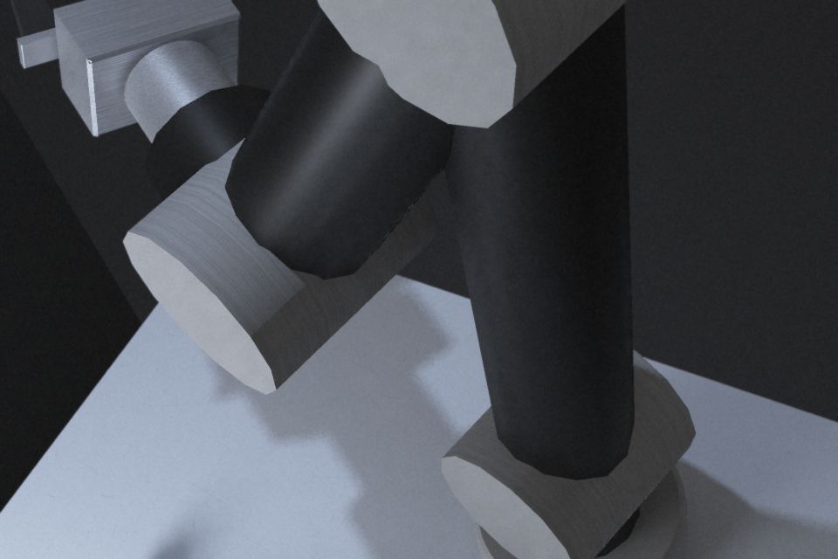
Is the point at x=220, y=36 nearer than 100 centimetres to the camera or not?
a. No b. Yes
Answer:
b
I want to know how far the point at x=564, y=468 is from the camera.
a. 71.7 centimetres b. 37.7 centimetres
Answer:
a
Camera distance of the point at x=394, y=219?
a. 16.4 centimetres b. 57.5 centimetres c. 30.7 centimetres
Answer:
b
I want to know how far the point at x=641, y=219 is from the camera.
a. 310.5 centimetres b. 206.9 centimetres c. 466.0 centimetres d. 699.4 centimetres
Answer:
b
